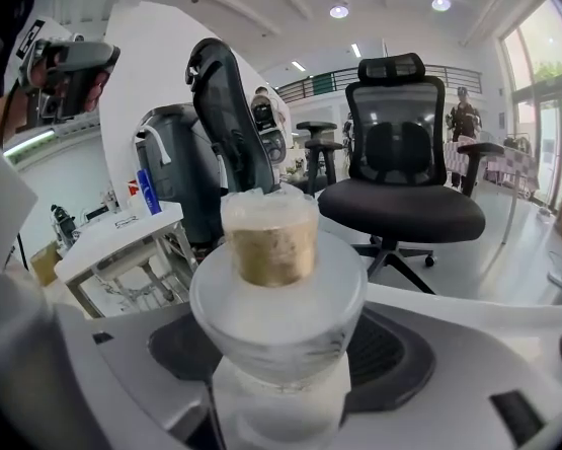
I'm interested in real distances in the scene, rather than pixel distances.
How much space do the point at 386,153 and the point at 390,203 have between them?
1.397ft

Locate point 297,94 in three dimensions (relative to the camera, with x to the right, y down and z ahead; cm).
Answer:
(60.5, -517.0, 492.9)

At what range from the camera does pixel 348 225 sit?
44.4 cm

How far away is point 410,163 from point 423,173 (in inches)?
3.20

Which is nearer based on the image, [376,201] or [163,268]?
[376,201]

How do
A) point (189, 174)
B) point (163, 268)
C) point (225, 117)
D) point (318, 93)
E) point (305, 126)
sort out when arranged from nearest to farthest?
point (225, 117), point (305, 126), point (189, 174), point (163, 268), point (318, 93)

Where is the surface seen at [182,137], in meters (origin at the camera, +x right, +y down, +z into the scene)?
(-0.600, -0.528, 0.762)

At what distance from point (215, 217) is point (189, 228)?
19.0 centimetres

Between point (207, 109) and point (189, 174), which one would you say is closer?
point (207, 109)

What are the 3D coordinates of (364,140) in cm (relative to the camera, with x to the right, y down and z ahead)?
(43.4, -44.6, 67.7)

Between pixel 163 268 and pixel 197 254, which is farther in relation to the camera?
pixel 163 268

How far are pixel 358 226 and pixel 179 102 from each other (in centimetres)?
117.3

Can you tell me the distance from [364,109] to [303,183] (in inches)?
20.94

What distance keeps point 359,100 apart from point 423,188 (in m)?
0.563

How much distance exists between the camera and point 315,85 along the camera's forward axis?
4.441 meters

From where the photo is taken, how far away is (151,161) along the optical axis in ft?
2.775

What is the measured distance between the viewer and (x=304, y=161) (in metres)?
4.030

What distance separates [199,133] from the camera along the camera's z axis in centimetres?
81.7

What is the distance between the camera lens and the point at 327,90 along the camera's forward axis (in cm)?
433.3

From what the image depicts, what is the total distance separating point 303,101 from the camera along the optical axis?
196.28 inches

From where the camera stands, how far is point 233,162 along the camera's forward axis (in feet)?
2.124

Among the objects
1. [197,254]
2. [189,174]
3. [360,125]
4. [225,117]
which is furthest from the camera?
[197,254]

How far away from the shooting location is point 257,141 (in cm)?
54.9
